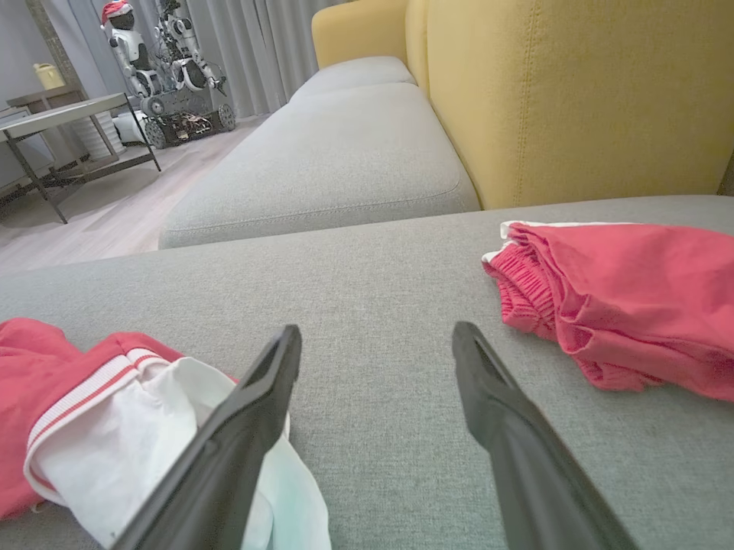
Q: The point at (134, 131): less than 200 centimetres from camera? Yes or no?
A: no
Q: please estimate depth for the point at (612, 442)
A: 17.7 centimetres
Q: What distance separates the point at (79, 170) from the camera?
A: 258.9 centimetres
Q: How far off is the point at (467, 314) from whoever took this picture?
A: 26.6 centimetres
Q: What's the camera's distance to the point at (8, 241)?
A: 180.3 centimetres
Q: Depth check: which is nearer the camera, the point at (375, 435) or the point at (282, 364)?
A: the point at (282, 364)
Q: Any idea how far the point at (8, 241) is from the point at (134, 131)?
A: 178.2 centimetres
